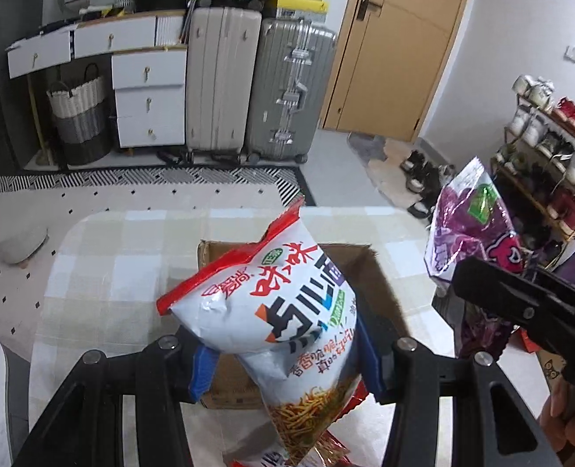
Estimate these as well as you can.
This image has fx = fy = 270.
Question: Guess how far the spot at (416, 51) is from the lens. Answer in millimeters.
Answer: about 1878mm

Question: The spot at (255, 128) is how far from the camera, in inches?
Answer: about 62.5in

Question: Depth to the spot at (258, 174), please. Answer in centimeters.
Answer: about 164.9cm

